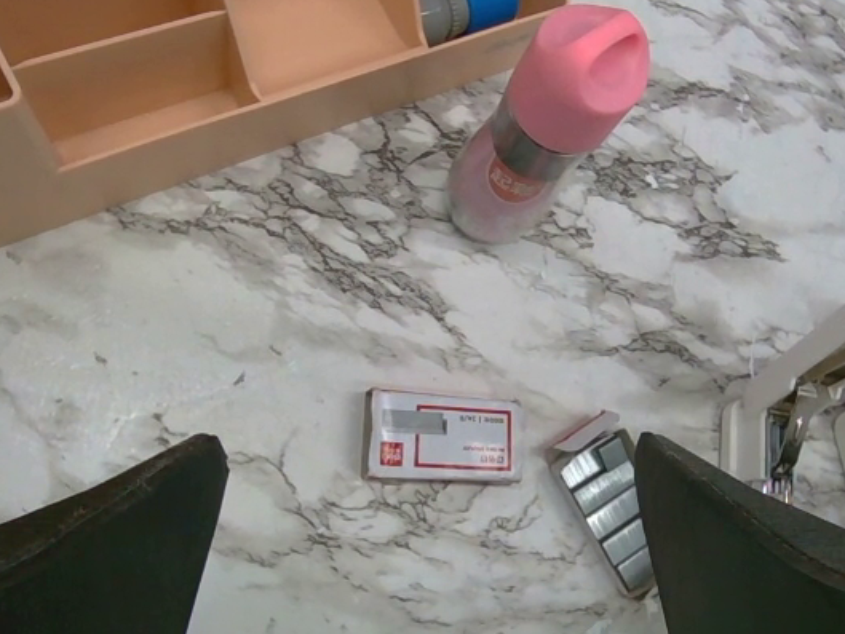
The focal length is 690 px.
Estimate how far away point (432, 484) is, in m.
0.31
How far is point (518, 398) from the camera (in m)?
0.33
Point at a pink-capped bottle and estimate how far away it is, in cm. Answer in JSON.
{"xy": [580, 75], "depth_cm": 22.0}
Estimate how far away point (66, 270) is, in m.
0.28
